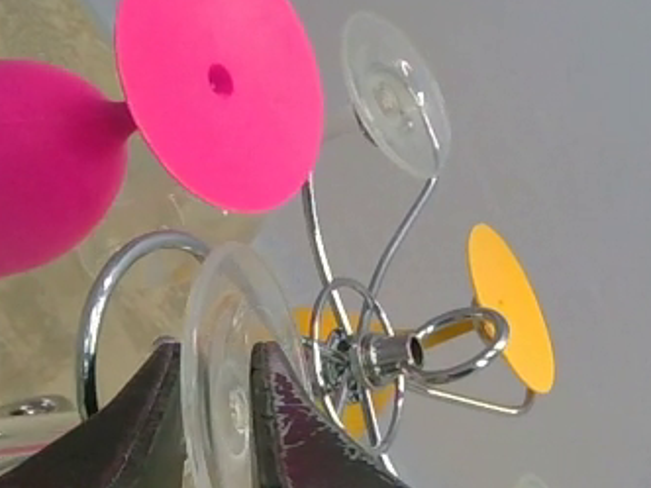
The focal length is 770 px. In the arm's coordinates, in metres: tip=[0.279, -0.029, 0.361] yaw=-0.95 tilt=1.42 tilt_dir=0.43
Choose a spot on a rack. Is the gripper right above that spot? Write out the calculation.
Rack: at (381, 353)
Spot straight below the gripper: left of the picture
Gap right in the picture ≈ 0.090 m
Gap up in the picture ≈ 0.029 m
Picture right, in the arm's axes = (cos(yaw), sin(yaw)) = (cos(-0.95), sin(-0.95)) = (0.582, -0.813)
Picture up, in the arm's axes = (-sin(yaw), cos(yaw)) = (0.813, 0.582)
Move = gap right × picture right + gap up × picture up = 0.090 × (0.582, -0.813) + 0.029 × (0.813, 0.582) = (0.076, -0.056) m
Target = tip + move = (0.279, -0.029) + (0.076, -0.056) = (0.355, -0.085) m
Length of the move = √(0.076² + (-0.056)²) = 0.094 m
Lined up (within 0.02 m)? 0.094 ≥ 0.02, so no
